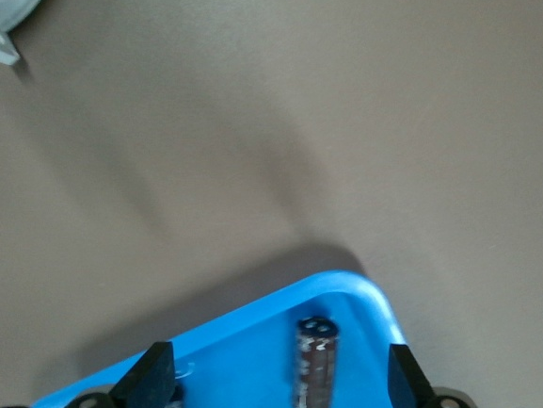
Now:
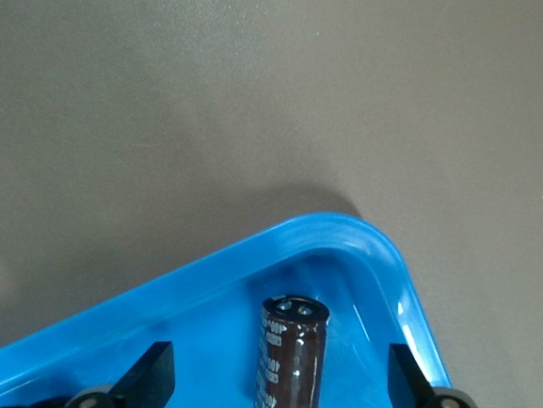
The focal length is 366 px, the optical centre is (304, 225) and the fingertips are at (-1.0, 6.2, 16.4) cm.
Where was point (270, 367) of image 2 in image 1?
[301, 365]
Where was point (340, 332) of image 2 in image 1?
[349, 340]
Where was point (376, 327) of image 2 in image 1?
[373, 339]
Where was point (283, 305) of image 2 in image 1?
[310, 324]
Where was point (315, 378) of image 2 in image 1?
[332, 371]
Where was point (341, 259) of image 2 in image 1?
[347, 297]
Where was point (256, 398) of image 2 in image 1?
[292, 383]
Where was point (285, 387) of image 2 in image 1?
[312, 377]
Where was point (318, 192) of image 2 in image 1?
[333, 251]
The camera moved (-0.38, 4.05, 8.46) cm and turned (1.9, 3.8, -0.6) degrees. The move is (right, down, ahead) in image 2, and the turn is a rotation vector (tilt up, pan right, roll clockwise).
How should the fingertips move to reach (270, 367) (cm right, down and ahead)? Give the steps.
Same point in image 1: (301, 365)
Lens distortion: small
Corrected for the turn = (301, 365) rotated by (-1.9, -3.8, 0.6) degrees = (275, 379)
Shift in y = 379 - 367 = 12 px
Pixels from centre = 379 - 225 = 154 px
Depth = (focal length * move down - pixels from centre * move ahead) / shift = (366 * 4.05 - 154 * 8.46) / 12 = (1482.3 - 1302.84) / 12 = 179.46 / 12 = 15.0 cm
Right of the camera = (x - centre x) * depth / focal length = (270 - 304) * 15.0 / 366 = -1.4 cm
Down from the camera = (y - centre y) * depth / focal length = (367 - 225) * 15.0 / 366 = 5.8 cm
Offset = (right, down, depth) - fingertips = (-1.4, 5.8, 15.0) - (-1.0, 6.2, 16.4) = (-0.4, -0.4, -1.4) cm
Would closing now pinch that exact spot? yes
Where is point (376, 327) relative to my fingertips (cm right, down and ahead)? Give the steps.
Same point in image 1: (373, 339)
Lens distortion: small
Corrected for the turn = (373, 339) rotated by (-1.9, -3.8, 0.6) degrees = (347, 352)
Shift in x = 347 - 376 = -29 px
Pixels from centre = 347 - 304 = 43 px
Depth = (focal length * move right - pixels from centre * move ahead) / shift = (366 * (-0.38) - 43 * 8.46) / (-29) = (-139.08 - 363.78) / (-29) = -502.86 / (-29) = 17.3 cm
Right of the camera = (x - centre x) * depth / focal length = (376 - 304) * 17.3 / 366 = 3.4 cm
Down from the camera = (y - centre y) * depth / focal length = (327 - 225) * 17.3 / 366 = 4.8 cm
Offset = (right, down, depth) - fingertips = (3.4, 4.8, 17.3) - (-1.0, 6.2, 16.4) = (4.4, -1.4, 0.9) cm
Would closing now pinch that exact spot? maybe
